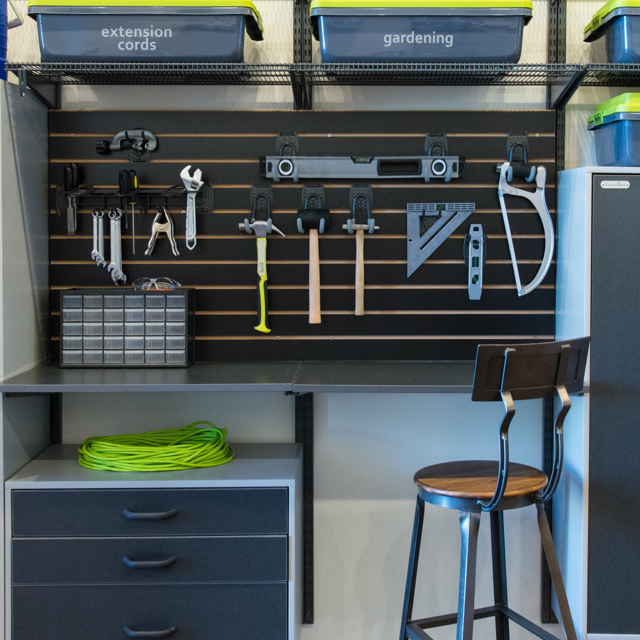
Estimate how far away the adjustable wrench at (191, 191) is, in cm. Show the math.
Edges: (186, 165), (193, 249)
Real size across the line of sight ≈ 27.3 cm
Apparent size = √((193 - 186)² + (249 - 165)²) = 84 px
Focal length ≈ 800 px
Depth = focal length × real size / apparent size = 800 × 27.3 / 84 = 260.0 cm
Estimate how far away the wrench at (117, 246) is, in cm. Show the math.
Edges: (113, 208), (117, 284)
Real size across the line of sight ≈ 24.7 cm
Apparent size = √((117 - 113)² + (284 - 208)²) = 76 px
Depth = focal length × real size / apparent size = 800 × 24.7 / 76 = 260.0 cm
